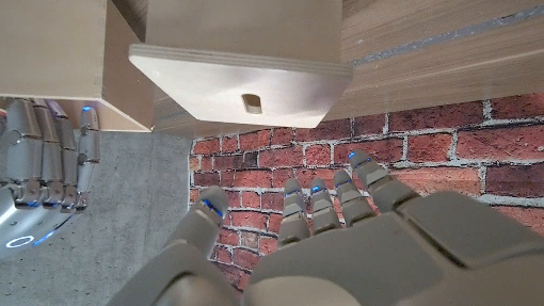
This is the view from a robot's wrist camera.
Depth to point <19, 61>, please. (Unit: cm) A rough figure will do.
Approximately 21 centimeters

What's the length of the vector from point <457, 103> to point <271, 209> in cm? A rough figure will do.
Approximately 57 centimeters

How far back from the lens is point <45, 15> in cm? A rough figure will do.
Approximately 22 centimeters

Estimate how far from the lens point <120, 213> is. (Unit: cm) A rough figure will do.
Approximately 87 centimeters

I want the one farther from the camera, point <457, 103> or point <531, 11>.
Point <457, 103>

What's the camera's distance to point <257, 133> in cm? A rough figure will do.
Approximately 86 centimeters

